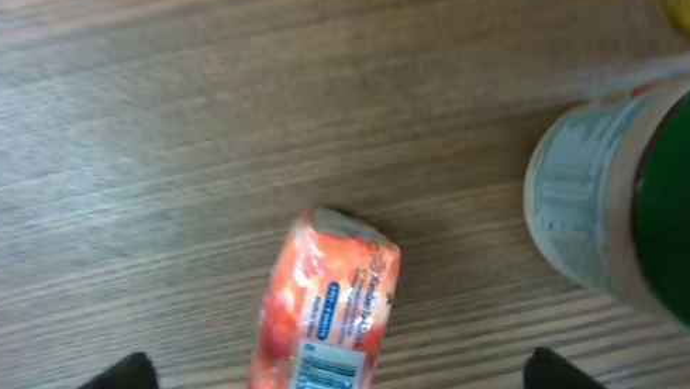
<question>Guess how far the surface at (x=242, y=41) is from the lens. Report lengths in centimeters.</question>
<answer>approx. 15.5 centimeters</answer>
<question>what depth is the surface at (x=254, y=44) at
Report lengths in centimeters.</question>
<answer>approx. 15.5 centimeters</answer>
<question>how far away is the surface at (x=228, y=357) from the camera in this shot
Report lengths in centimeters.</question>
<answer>approx. 16.0 centimeters</answer>
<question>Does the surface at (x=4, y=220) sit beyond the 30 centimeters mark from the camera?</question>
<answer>no</answer>
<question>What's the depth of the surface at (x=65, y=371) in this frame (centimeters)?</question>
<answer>approx. 15.8 centimeters</answer>
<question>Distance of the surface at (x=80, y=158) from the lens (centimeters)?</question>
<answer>approx. 15.5 centimeters</answer>
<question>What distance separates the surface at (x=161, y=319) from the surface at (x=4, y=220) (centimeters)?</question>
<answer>approx. 6.3 centimeters</answer>
